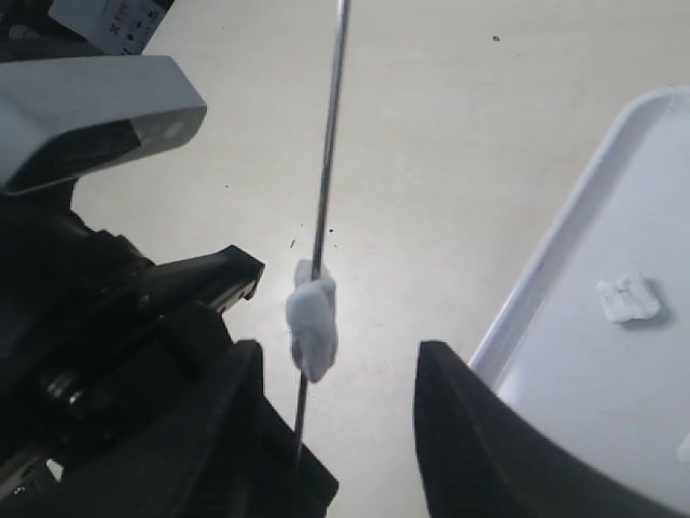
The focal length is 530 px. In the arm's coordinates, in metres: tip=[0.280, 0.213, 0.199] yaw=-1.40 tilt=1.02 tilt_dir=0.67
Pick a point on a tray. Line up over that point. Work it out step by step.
Tray: pixel (602, 387)
Spot straight below the gripper: (593, 460)
Offset right in the picture ≈ 0.011 m
Offset up in the picture ≈ 0.036 m
Picture right, in the arm's axes = (cos(yaw), sin(yaw)) = (cos(-1.40), sin(-1.40)) = (0.170, -0.985)
Picture up, in the arm's axes = (-sin(yaw), cos(yaw)) = (0.985, 0.170)
Move = offset right × picture right + offset up × picture up = 0.011 × (0.170, -0.985) + 0.036 × (0.985, 0.170) = (0.037, -0.005) m
Goal = tip + move = (0.280, 0.213) + (0.037, -0.005) = (0.317, 0.208) m
Distance to move = √(0.037² + (-0.005)²) = 0.037 m
Already lined up (within 0.02 m)? 0.037 ≥ 0.02, so no
